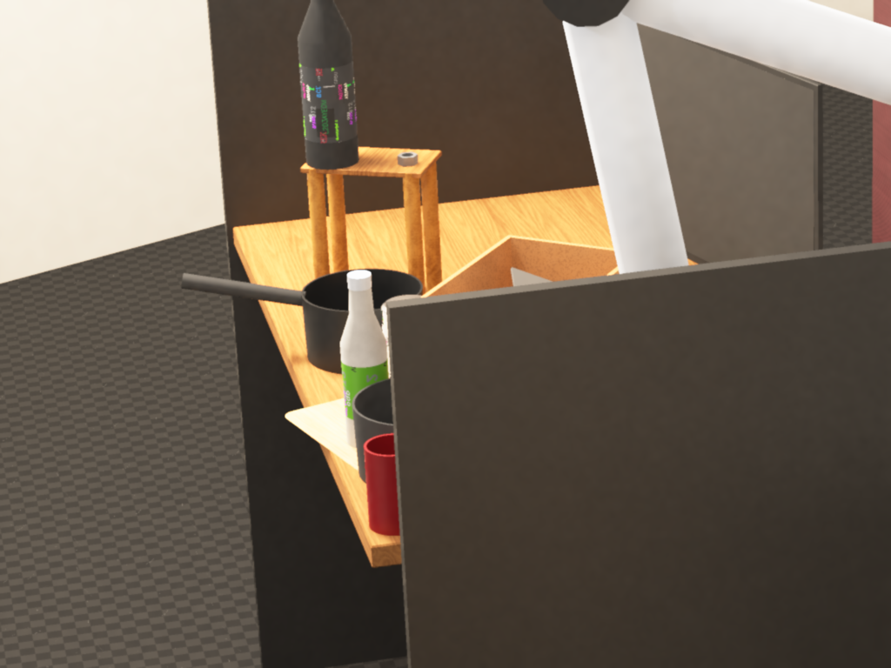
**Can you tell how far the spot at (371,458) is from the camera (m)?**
approx. 3.52 m

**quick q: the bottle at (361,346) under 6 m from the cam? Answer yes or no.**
yes

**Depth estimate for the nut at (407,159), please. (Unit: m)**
approx. 4.17 m

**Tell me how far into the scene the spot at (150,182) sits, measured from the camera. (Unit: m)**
approx. 6.95 m

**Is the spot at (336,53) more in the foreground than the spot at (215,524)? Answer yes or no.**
yes

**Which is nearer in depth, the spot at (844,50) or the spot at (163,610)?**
the spot at (844,50)

